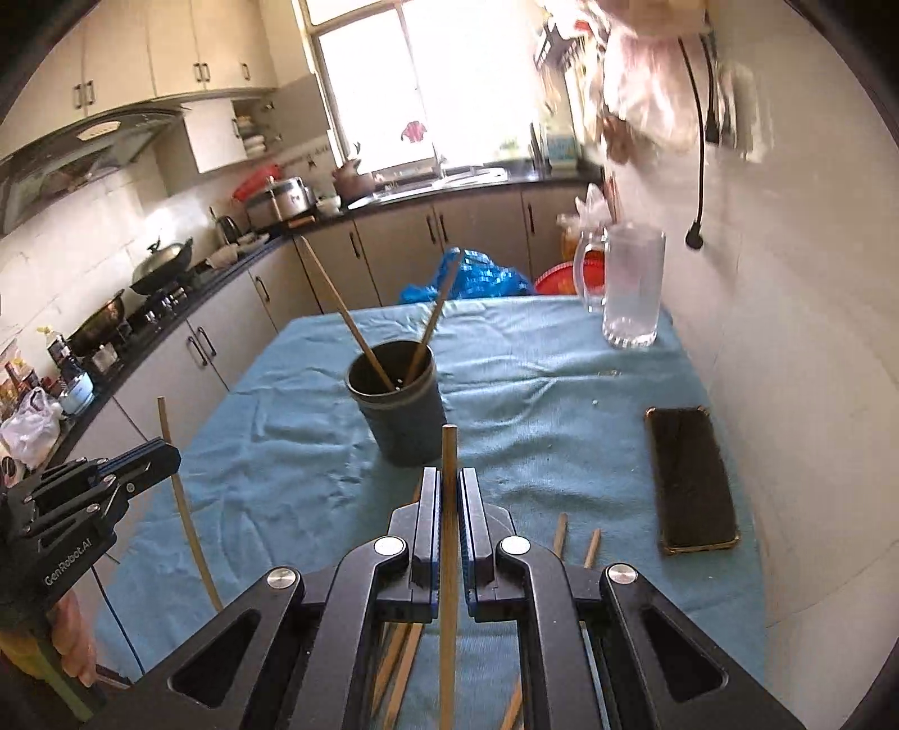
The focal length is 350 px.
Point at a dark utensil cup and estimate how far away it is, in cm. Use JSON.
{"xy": [402, 415], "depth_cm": 29.2}
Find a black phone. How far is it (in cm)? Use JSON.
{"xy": [691, 478], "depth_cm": 24.7}
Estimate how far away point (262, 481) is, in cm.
35.6
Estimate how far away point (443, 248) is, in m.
1.411
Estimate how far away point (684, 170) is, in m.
0.440
